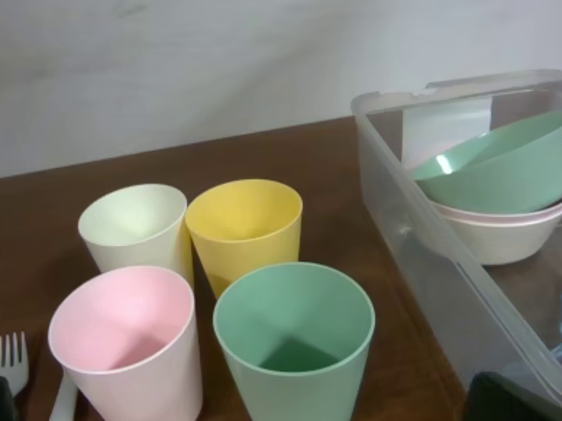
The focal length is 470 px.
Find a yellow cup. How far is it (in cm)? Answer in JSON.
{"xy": [246, 213], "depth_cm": 34.6}
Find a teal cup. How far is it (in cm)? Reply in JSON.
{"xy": [294, 310], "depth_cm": 26.8}
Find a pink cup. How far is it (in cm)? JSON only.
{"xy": [123, 346], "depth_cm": 28.7}
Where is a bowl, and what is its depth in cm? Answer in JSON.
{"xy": [510, 169], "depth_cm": 29.6}
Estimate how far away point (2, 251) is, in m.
0.46
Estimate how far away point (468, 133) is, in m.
0.43
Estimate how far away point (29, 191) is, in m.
0.56
